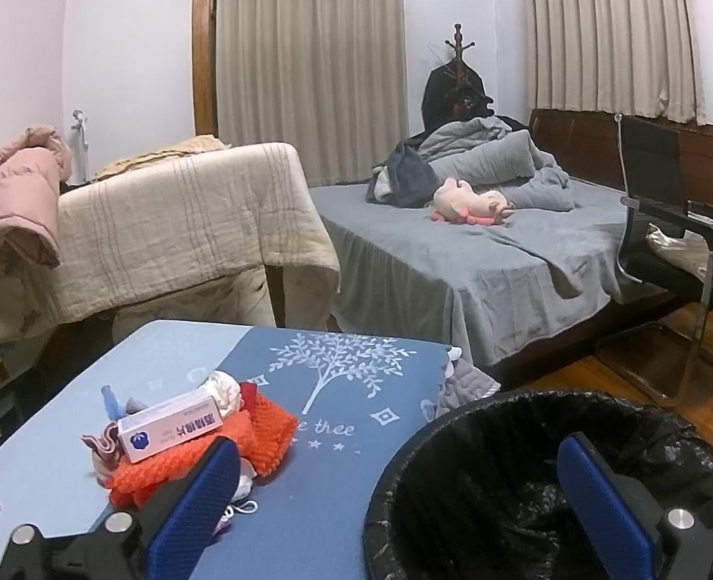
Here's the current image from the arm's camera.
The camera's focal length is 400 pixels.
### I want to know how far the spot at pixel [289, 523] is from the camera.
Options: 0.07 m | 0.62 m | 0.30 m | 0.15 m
0.30 m

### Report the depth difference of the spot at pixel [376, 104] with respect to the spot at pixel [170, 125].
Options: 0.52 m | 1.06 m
0.52 m

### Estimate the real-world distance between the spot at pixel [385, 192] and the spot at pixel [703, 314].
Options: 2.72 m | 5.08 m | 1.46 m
1.46 m

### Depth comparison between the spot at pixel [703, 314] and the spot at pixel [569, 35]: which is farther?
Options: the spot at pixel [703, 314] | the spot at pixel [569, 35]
the spot at pixel [569, 35]

